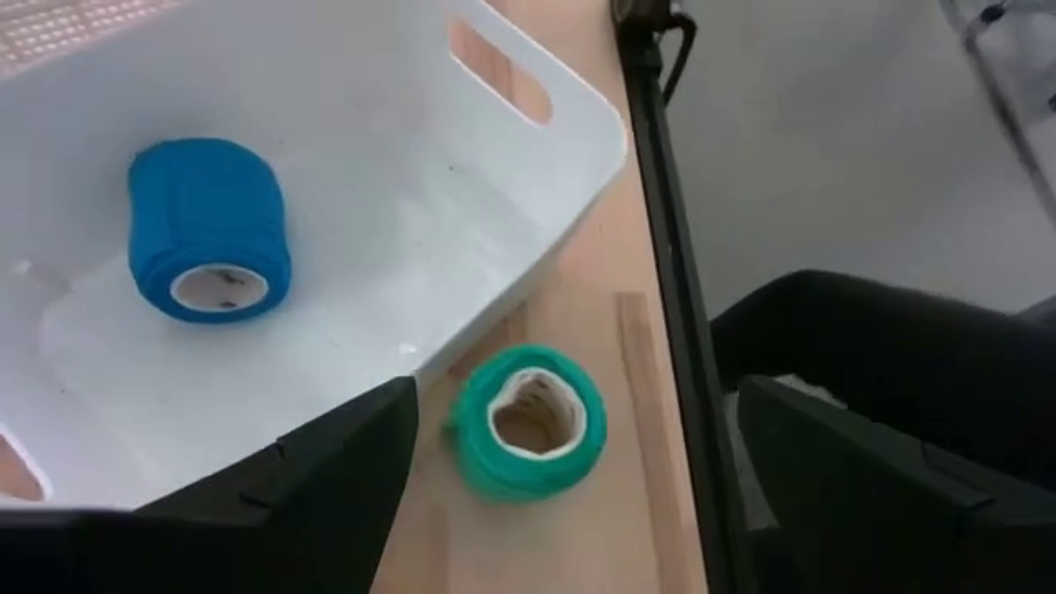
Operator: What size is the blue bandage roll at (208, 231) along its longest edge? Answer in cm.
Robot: Roughly 6.9 centimetres.
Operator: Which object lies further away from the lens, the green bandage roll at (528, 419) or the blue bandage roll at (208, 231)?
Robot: My answer is the green bandage roll.
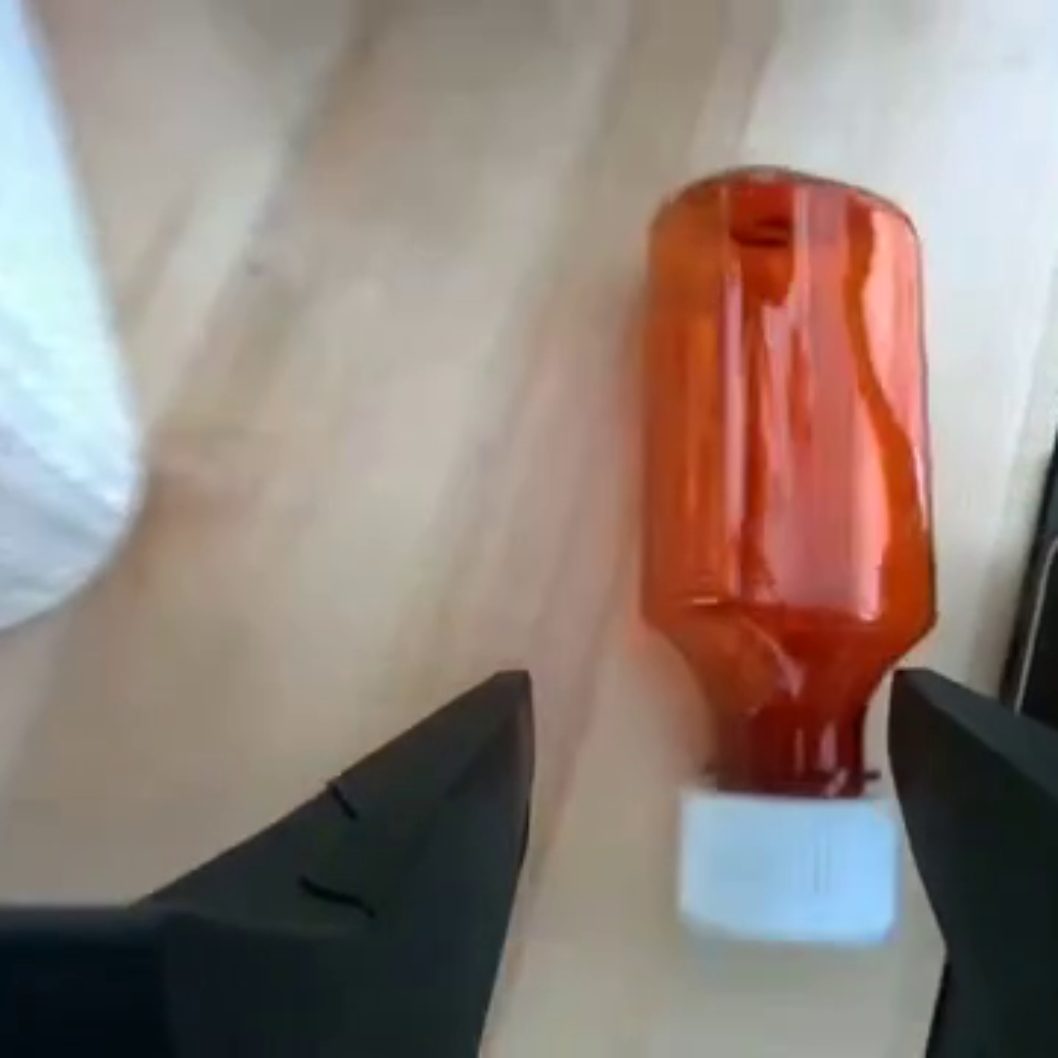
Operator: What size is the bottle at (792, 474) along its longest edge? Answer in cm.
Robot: Roughly 11.0 centimetres.
